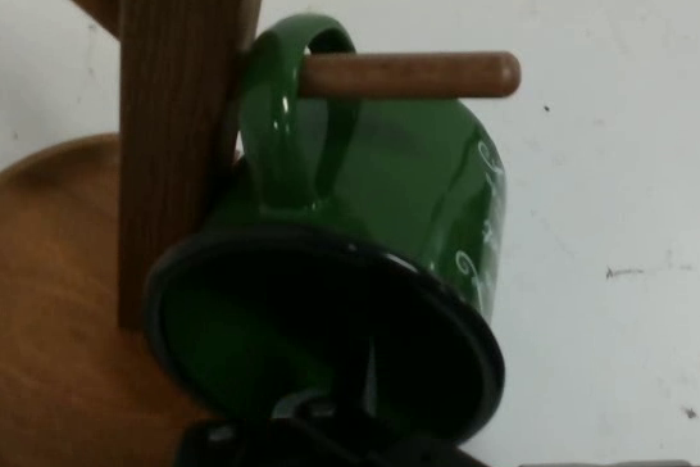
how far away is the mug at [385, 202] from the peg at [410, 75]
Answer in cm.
3.0cm

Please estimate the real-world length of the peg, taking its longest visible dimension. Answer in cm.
4.6cm

